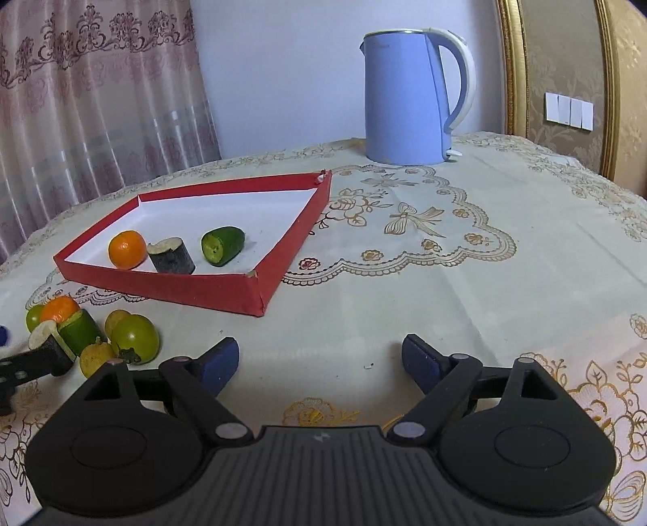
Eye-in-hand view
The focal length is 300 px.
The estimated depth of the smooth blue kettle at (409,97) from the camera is 15.6 in.
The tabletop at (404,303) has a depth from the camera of 7.7 in.
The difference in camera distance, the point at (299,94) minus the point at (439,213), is 28.7 in.
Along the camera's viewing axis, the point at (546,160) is 17.5 in out.
